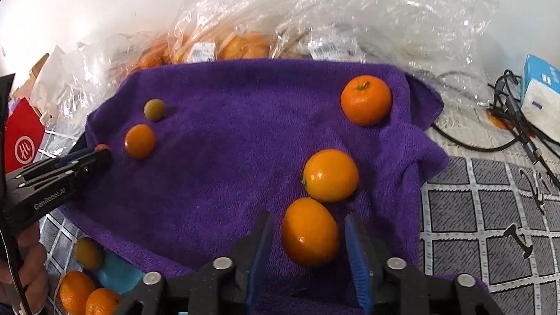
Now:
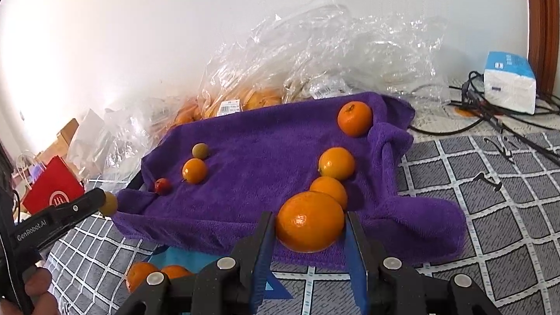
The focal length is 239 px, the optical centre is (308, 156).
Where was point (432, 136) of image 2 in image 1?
[460, 148]
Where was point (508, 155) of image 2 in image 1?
[540, 201]
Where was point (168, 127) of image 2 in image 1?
[129, 70]
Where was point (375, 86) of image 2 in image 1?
[393, 55]
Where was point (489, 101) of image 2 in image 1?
[525, 116]
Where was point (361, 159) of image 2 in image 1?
[365, 168]
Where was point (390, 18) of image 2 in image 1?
out of view
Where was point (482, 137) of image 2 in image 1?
[517, 168]
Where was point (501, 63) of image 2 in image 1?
[548, 78]
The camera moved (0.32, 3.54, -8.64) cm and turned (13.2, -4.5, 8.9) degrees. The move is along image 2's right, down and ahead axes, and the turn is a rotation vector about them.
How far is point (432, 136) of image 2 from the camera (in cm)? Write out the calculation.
Same point in image 1: (460, 148)
Lens distortion: too large to triangulate
Depth: about 25.8 cm
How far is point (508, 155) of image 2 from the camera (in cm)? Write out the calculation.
Same point in image 1: (540, 201)
Lens distortion: too large to triangulate
Depth: about 19.5 cm
